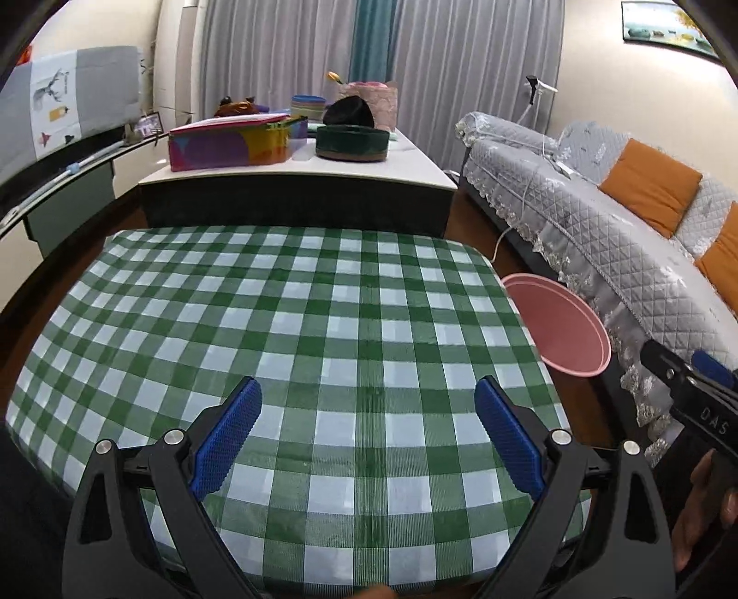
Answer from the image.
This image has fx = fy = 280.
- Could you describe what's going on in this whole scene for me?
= A gripper with blue pads on its two fingers reaches over an empty table with a checked cover in a home-like room. Behind it, a white-topped counter holds a colourful box and other containers, with grey curtains beyond. On the right are a sofa with a quilted grey cover and orange cushions, a pink tub on the floor, and part of a second gripper near a hand.
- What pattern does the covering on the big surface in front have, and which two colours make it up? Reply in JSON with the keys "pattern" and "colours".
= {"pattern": "checked", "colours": ["green", "white"]}
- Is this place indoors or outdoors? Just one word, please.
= Indoors
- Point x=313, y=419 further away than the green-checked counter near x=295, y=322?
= No.
